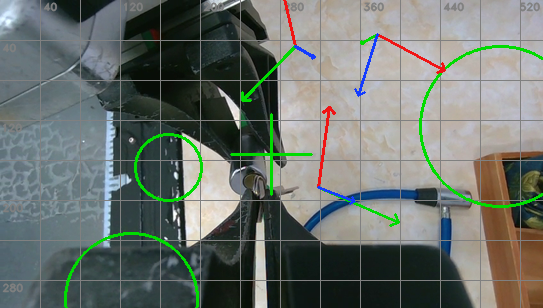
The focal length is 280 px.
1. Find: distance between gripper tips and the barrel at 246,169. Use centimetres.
1.7 cm.
